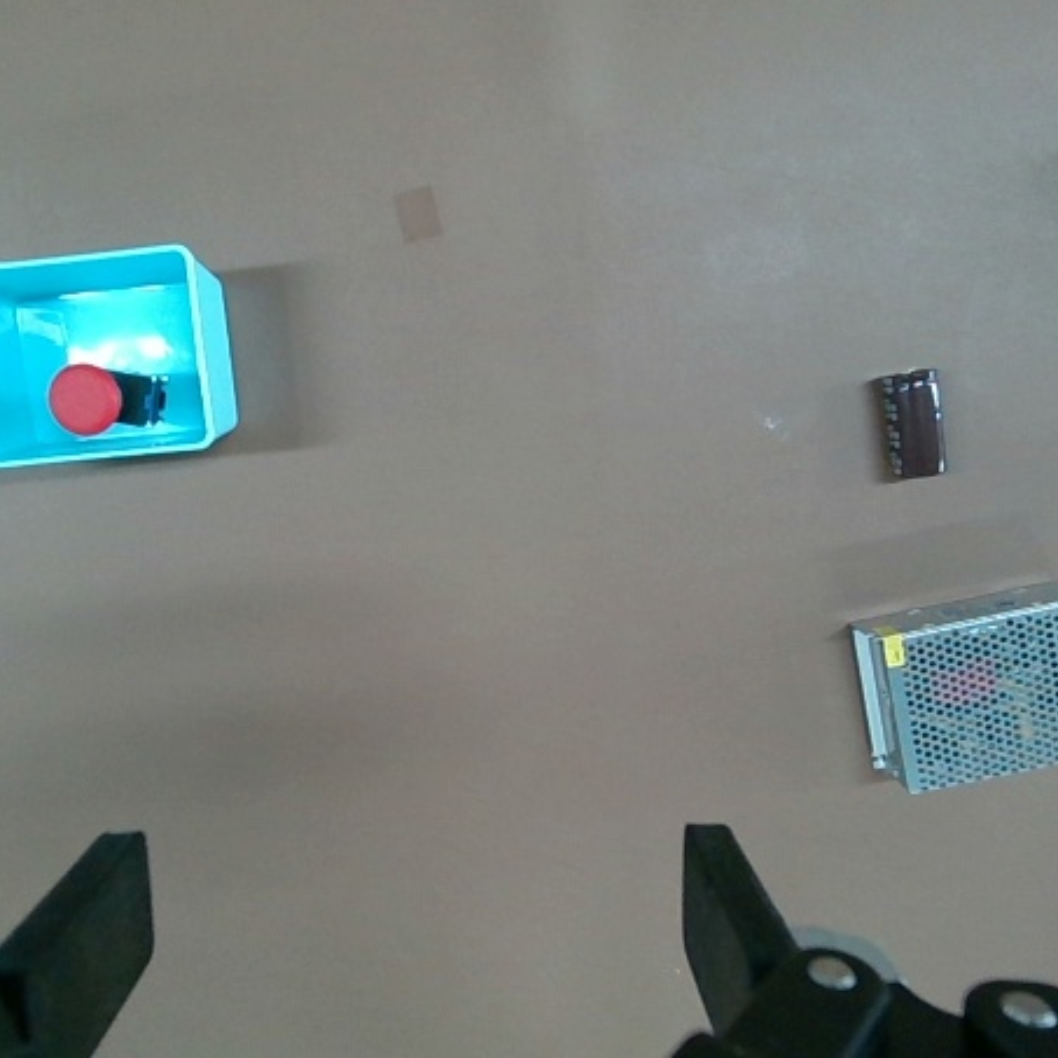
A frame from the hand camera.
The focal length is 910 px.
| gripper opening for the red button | 3.7 centimetres |
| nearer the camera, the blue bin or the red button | The red button |
